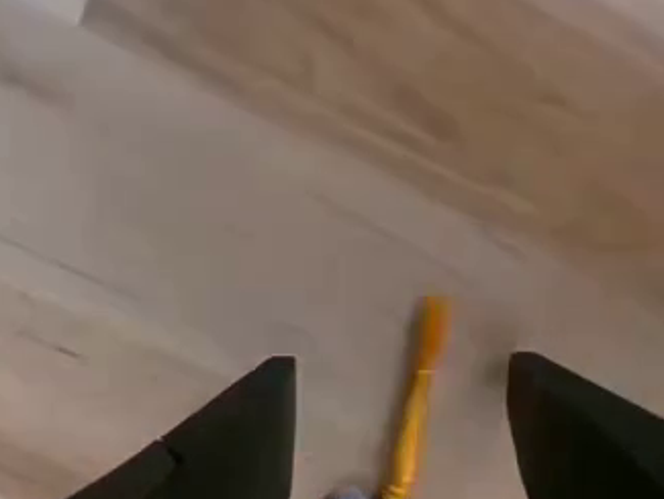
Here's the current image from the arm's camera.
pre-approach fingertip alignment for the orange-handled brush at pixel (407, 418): 0.1 centimeters left and 1.1 centimeters down.
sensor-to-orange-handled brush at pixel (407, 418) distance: 11.8 centimeters.
